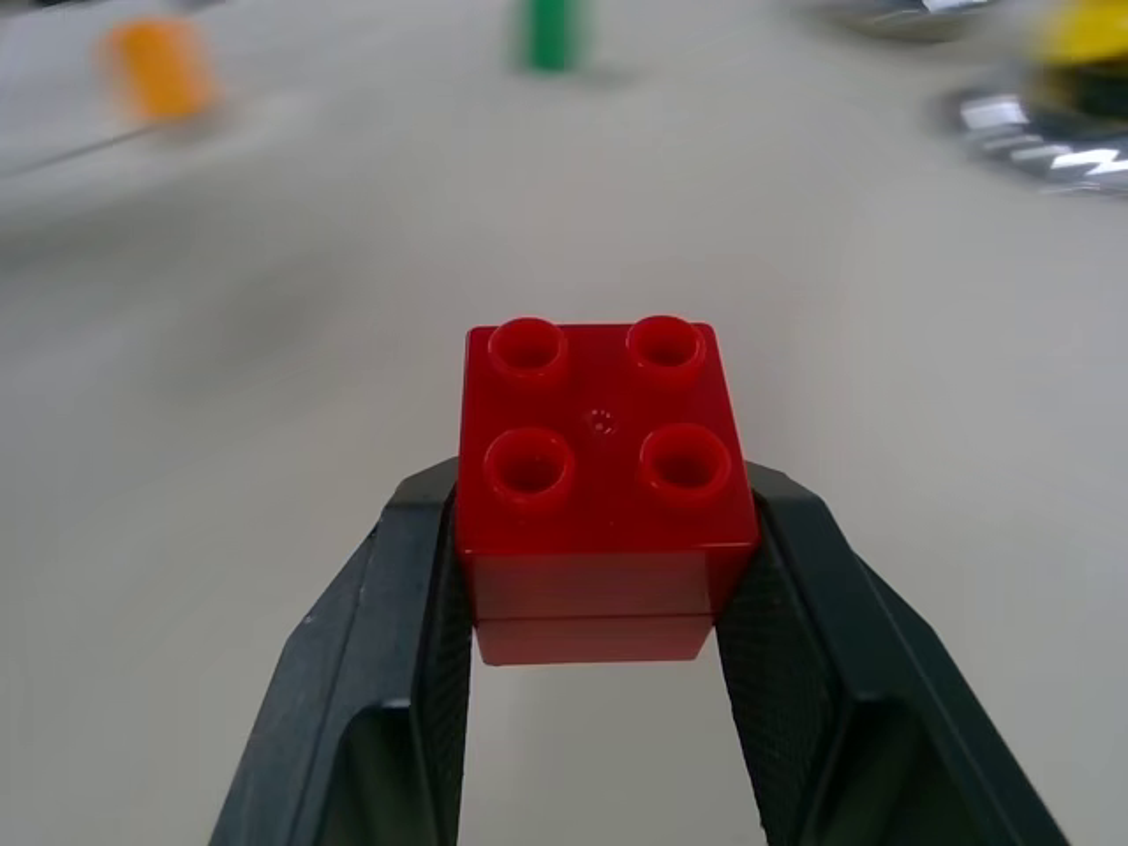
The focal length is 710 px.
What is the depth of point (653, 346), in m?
0.086
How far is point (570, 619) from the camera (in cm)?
8.3
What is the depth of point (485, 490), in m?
0.074
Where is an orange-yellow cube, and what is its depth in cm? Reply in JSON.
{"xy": [157, 67], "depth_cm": 36.2}
